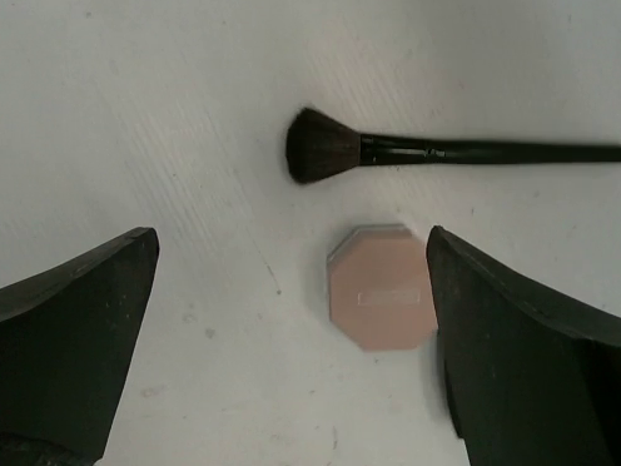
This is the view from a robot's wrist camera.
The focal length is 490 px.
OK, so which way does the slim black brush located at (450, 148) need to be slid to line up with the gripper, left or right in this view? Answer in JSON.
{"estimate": "left"}

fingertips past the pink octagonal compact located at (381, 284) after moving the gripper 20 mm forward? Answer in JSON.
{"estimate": false}

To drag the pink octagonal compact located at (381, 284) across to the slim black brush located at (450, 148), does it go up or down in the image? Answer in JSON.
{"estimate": "up"}

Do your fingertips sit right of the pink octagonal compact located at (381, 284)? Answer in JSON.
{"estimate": false}

